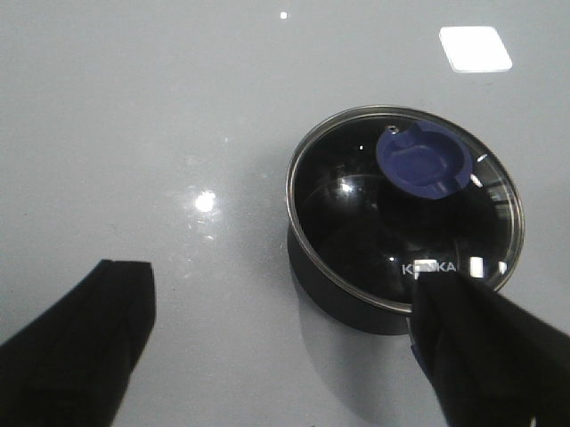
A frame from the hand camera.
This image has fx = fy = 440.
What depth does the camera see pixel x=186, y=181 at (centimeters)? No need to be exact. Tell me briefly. Seen from the camera, pixel x=186, y=181 lies at a depth of 43cm.
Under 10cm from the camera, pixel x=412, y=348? No
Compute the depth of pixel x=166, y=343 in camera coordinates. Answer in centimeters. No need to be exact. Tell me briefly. Seen from the camera, pixel x=166, y=343 lies at a depth of 35cm.
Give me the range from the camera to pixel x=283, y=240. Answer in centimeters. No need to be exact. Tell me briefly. In camera coordinates, pixel x=283, y=240 has a depth of 40cm.
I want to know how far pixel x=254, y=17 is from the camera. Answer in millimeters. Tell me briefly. The camera is separated from pixel x=254, y=17 by 558mm.
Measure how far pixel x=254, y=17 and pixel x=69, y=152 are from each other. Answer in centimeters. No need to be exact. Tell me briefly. Pixel x=69, y=152 lies at a distance from pixel x=254, y=17 of about 28cm.
